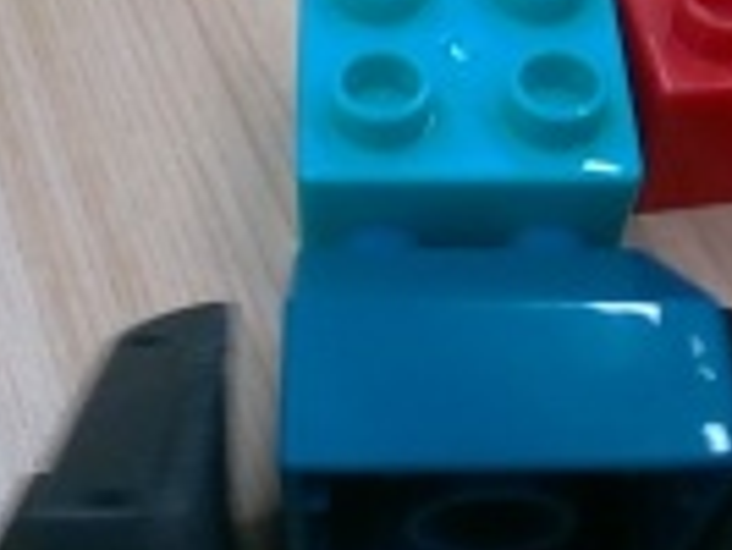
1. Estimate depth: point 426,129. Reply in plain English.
11.1 cm from the camera.
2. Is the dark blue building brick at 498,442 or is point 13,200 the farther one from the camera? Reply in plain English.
Point 13,200 is the farther one.
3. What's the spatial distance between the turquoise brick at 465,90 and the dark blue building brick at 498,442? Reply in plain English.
Roughly 4.6 cm in a straight line.
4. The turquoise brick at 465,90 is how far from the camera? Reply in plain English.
I'd say 11.4 cm.
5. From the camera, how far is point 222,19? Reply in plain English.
Roughly 14.5 cm from the viewpoint.
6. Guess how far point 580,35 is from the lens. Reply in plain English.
11.7 cm or so.
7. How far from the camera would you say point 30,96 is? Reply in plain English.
The camera is 13.7 cm from point 30,96.
